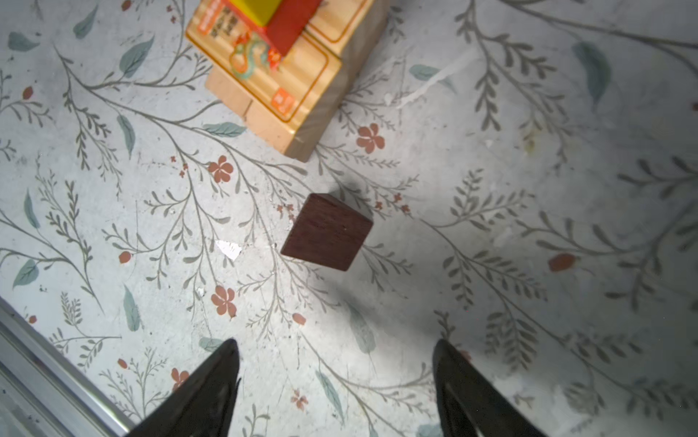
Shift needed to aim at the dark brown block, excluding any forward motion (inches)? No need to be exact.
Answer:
Left by 0 inches; up by 1 inch
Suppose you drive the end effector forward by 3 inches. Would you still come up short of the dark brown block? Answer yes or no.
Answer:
No
